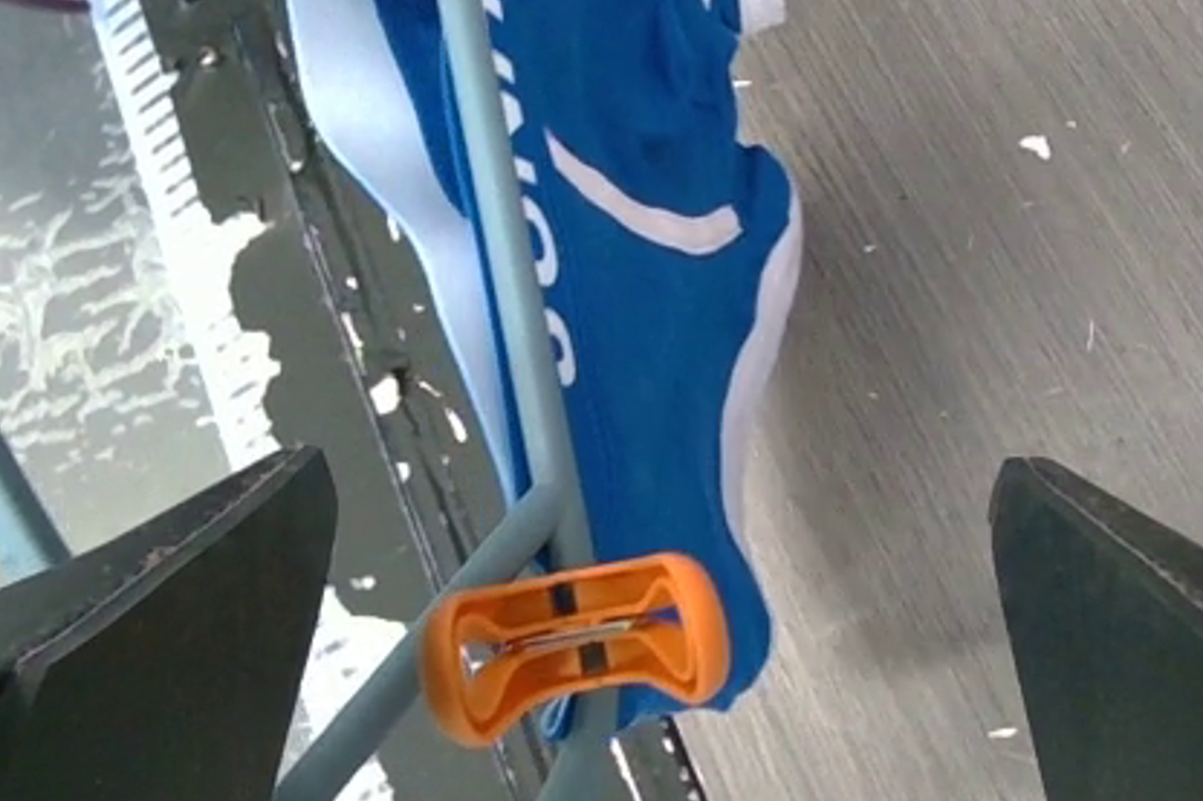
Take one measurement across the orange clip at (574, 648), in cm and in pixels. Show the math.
True size ≈ 3.8 cm
Edge pixels: (424, 678), (722, 619)
Size in pixels = √((722 − 424)² + (678 − 619)²) = 304 px
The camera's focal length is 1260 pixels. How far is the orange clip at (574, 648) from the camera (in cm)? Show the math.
Distance = focal length × true size / size in pixels = 1260 × 3.8 / 304 = 15.8 cm
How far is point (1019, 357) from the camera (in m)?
0.397
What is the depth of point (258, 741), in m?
0.125
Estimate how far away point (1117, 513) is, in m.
0.121
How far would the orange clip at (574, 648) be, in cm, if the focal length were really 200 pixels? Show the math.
Distance = focal length × true size / size in pixels = 200 × 3.8 / 304 = 2.5 cm
